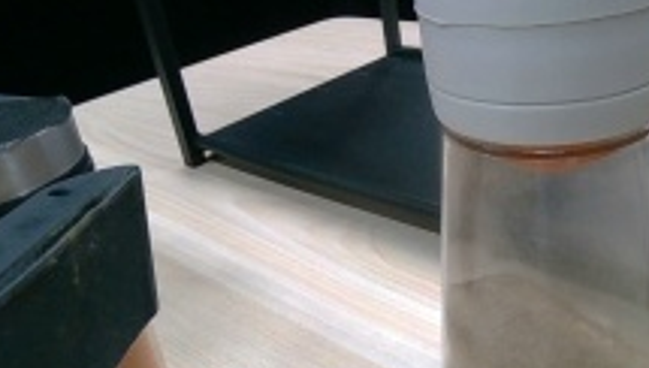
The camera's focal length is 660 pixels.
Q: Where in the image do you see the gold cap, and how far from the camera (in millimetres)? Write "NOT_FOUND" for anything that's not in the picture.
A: NOT_FOUND
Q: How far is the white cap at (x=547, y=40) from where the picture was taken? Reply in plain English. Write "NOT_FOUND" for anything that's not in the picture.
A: Looks like 122 millimeters.
